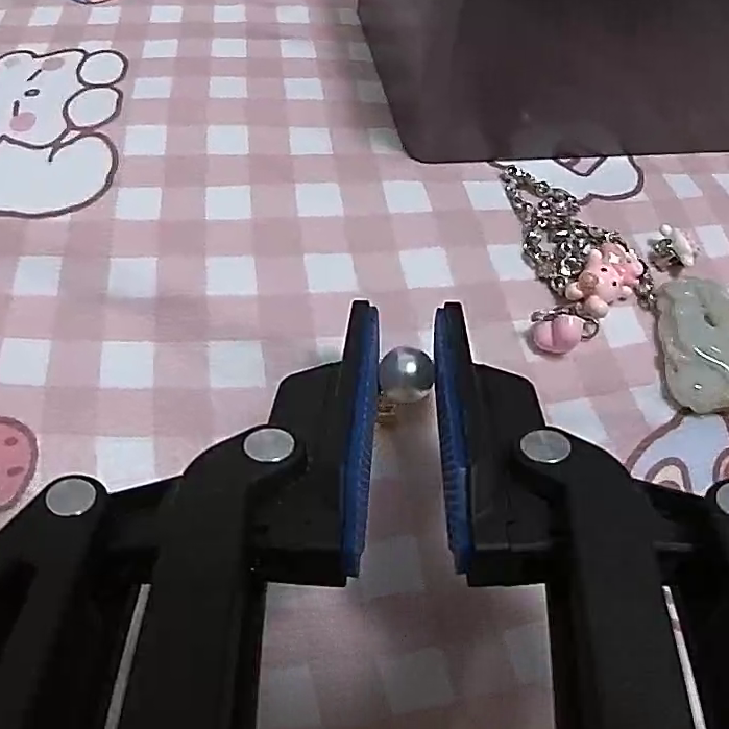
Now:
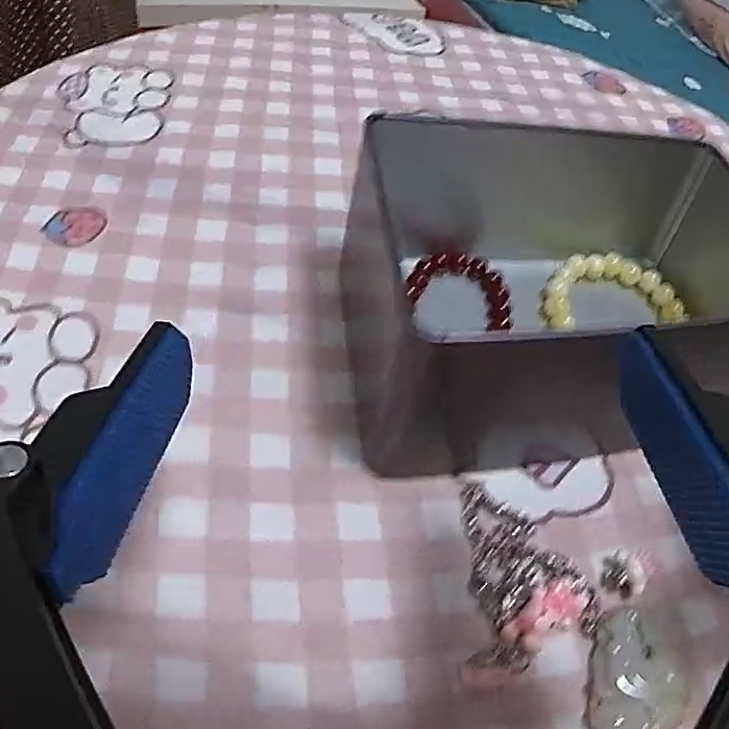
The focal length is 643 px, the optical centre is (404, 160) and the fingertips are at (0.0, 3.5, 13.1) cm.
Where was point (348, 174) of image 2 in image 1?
out of view
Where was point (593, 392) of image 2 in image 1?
[619, 86]
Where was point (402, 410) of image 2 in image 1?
[445, 59]
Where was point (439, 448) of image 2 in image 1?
[474, 136]
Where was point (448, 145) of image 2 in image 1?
out of view
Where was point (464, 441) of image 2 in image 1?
[498, 130]
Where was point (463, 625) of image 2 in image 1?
[525, 291]
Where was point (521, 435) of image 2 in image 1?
[551, 129]
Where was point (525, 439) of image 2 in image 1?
[554, 134]
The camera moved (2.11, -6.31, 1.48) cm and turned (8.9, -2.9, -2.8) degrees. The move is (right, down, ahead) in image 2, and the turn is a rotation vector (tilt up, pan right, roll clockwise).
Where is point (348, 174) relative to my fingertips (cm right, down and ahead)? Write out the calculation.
Match in image 1: out of view, so can't triangulate
Estimated depth ≈ 29.1 cm
Right of the camera = (x - centre x) · depth / focal length = (348 - 404) · 29.1 / 643 = -2.5 cm
Down from the camera = (y - centre y) · depth / focal length = (174 - 160) · 29.1 / 643 = 0.6 cm
From the fingertips = (right, down, depth) - fingertips = (-2.5, 0.6, 29.1) - (0.0, 3.5, 13.1) = (-2.5, -2.9, 16.0) cm
Between the fingers? no
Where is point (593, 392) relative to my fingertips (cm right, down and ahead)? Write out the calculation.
Match in image 1: (619, 86)
Lens distortion: too large to triangulate
Estimated depth ≈ 16.0 cm
Right of the camera ≈ 5.1 cm
Down from the camera ≈ 6.3 cm
From the fingertips = (right, down, depth) - fingertips = (5.1, 6.3, 16.0) - (0.0, 3.5, 13.1) = (5.1, 2.8, 2.9) cm
Between the fingers? no
